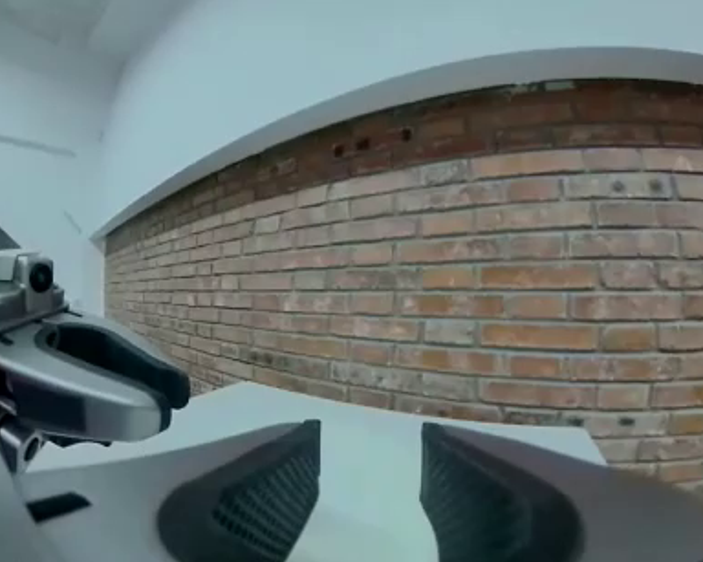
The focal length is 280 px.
Looking at this photo, what's the depth of pixel (617,348) in inches?
15.5 inches
Depth to pixel (268,240), please. (in inches)
33.8 inches
Can you tell how far pixel (337,317) is from the camera in inches?
28.1 inches
Is pixel (248,182) at less than 80 inches from the camera? Write 1 for yes and 0 for no.
1
What's the 3D distance pixel (268,240) to pixel (330,464) in inches?
26.4 inches
